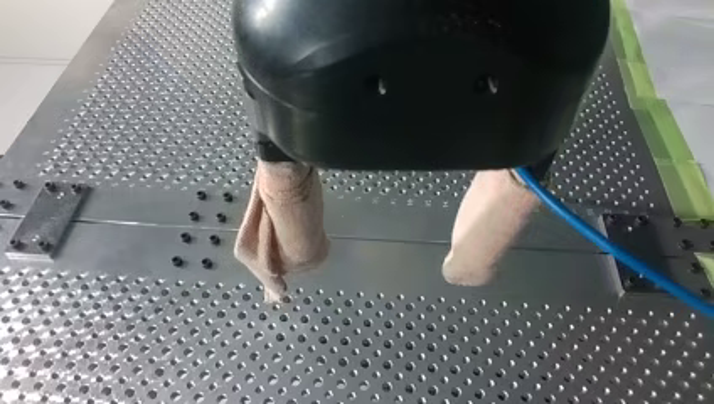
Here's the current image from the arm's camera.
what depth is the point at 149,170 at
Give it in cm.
60.5 cm
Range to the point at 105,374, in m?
0.451 m
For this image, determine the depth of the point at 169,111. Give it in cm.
67.1 cm
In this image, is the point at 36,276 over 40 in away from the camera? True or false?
false
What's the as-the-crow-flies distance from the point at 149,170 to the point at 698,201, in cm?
63.4 cm
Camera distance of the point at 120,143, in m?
0.633 m
